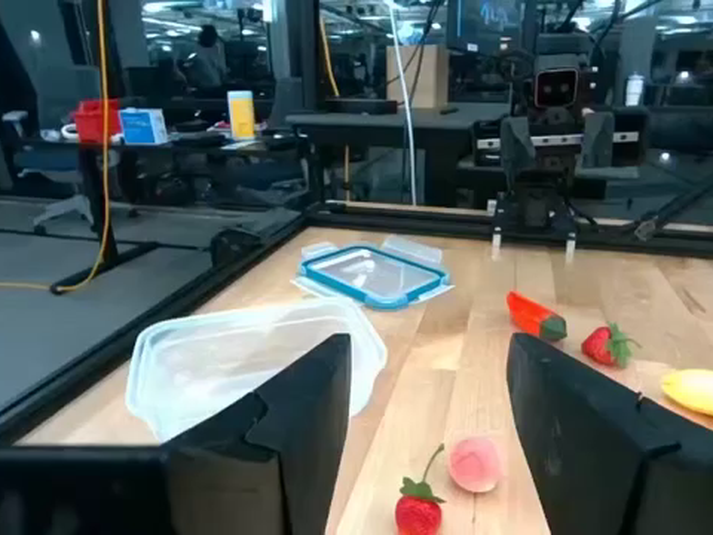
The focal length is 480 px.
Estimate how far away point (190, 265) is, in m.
2.860
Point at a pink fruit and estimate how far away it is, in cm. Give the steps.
Location: (476, 459)
Opposite edges: (474, 437), (474, 492)
Apparent size = 492 - 437 = 55 px
Physical size ~ 3.3 cm
Distance from the camera = focal length * physical size / apparent size = 480 * 3.3 / 55 = 28.8 cm
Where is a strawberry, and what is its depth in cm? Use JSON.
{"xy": [608, 342], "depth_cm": 42.0}
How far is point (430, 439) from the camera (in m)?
0.340
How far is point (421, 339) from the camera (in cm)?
47.0
